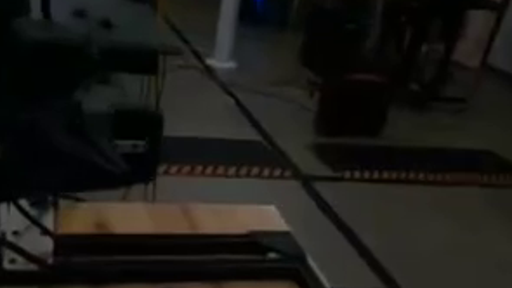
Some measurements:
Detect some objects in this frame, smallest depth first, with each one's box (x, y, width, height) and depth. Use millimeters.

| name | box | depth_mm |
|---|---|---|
| black floor mat | [160, 137, 132, 42] | 3177 |
| black trash bin | [314, 71, 77, 66] | 3706 |

